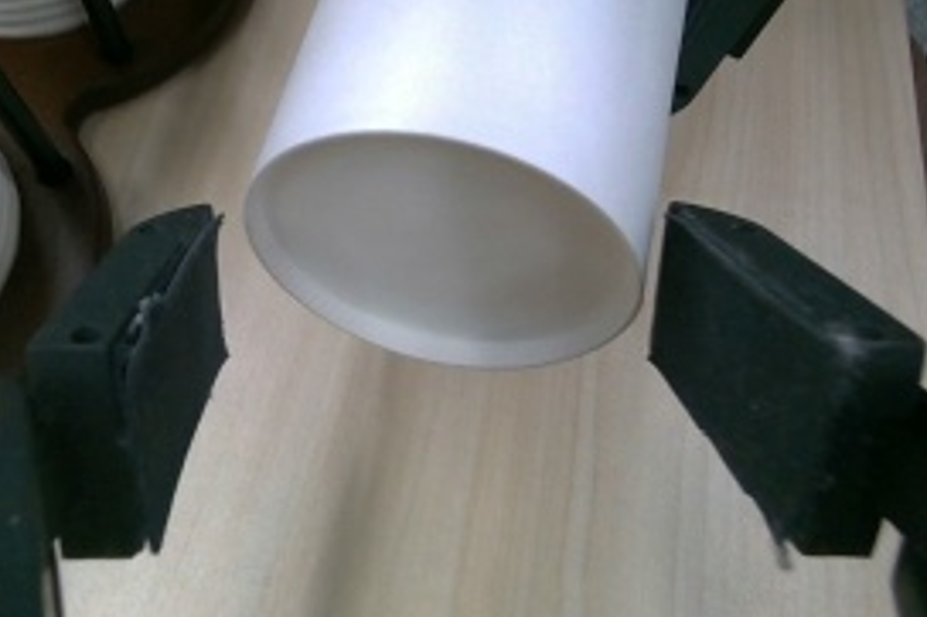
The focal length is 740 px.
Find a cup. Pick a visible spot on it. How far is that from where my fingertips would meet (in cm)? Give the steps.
Where the fingertips would meet: at (432, 258), depth ≈ 11.4 cm
Cup: at (454, 185), depth ≈ 8.7 cm
Forward = object depth - fingertip depth = 8.7 - 11.4 = -2.7 cm
Right of the fingertips ≈ 0.0 cm
Down from the fingertips ≈ -1.0 cm
Straight-line distance = √(forward² + right² + down²) = √((-2.7)² + 0.0² + (-1.0)²) = 2.9 cm
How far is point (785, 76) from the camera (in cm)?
21.1
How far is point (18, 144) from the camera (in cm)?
16.7
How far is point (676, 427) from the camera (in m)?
0.17
